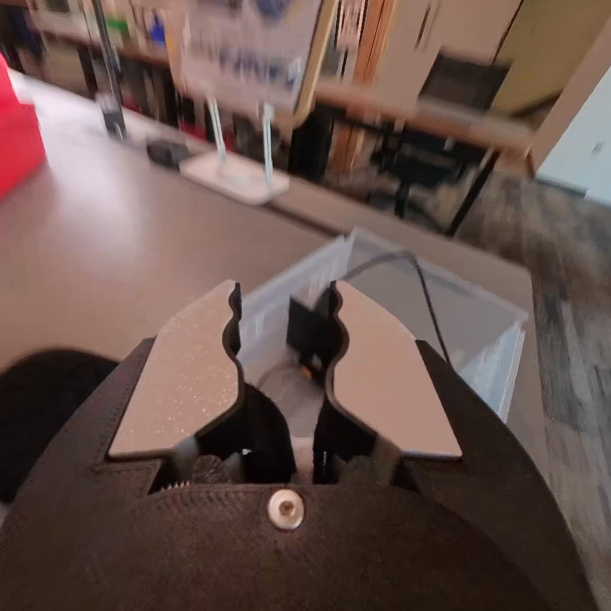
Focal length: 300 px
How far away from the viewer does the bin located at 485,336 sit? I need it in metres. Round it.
The camera is separated from the bin located at 485,336 by 0.36 m.
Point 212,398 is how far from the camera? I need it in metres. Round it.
From where the picture was taken, point 212,398 is about 0.07 m away.
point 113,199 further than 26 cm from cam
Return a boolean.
True
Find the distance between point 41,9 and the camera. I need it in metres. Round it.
Looking through the camera, point 41,9 is about 3.92 m away.
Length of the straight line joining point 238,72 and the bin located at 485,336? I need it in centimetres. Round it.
A string stretched from point 238,72 to the bin located at 485,336 would measure 60 cm.
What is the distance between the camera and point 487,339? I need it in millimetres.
Point 487,339 appears at a camera distance of 357 mm.
